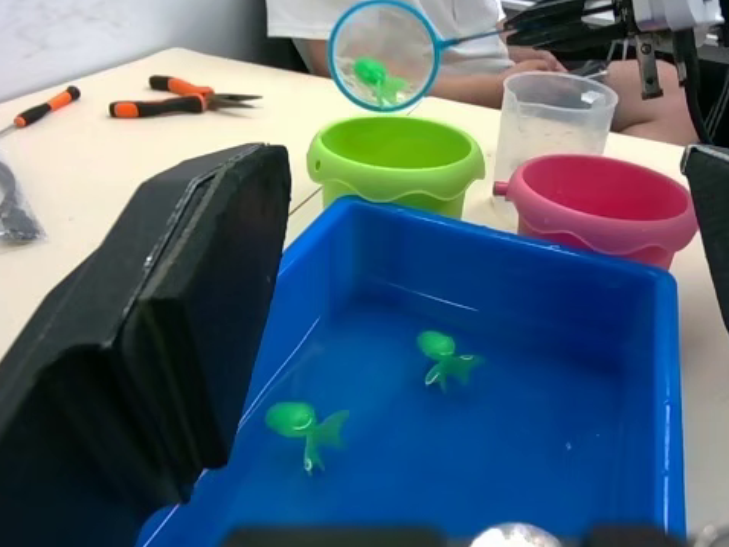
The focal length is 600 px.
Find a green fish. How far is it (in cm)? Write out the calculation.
Position in the image: (292, 419)
Edge pixels: (275, 432), (341, 444)
Size in the image = √((341 - 275)² + (444 - 432)²) = 67 px
Real size ≈ 3.0 cm
Depth = focal length × real size / size in the image = 600 × 3.0 / 67 = 26.9 cm
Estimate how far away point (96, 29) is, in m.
0.714
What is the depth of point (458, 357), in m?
0.323
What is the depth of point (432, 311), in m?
0.355
